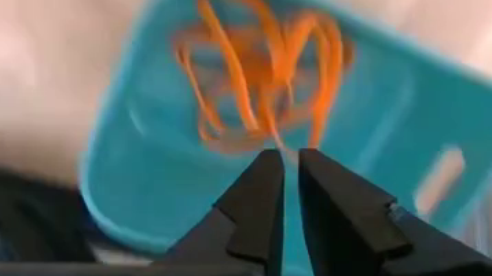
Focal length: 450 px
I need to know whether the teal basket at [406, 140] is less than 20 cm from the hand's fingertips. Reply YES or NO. YES
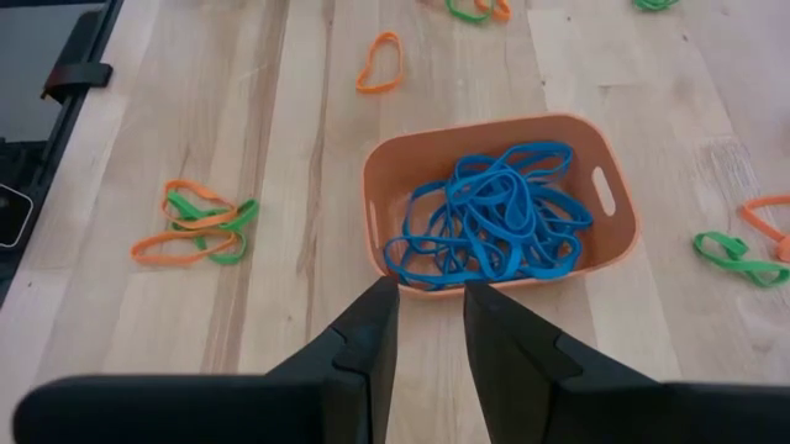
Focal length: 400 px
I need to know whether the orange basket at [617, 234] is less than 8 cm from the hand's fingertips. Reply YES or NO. NO
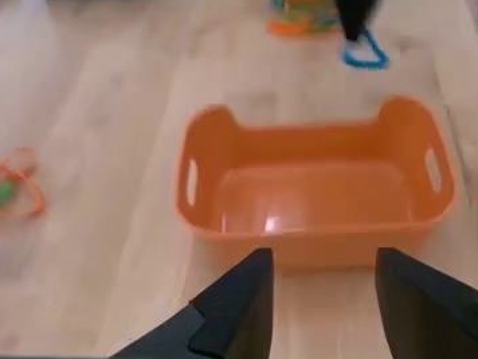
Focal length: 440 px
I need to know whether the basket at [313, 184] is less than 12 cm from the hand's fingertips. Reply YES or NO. NO
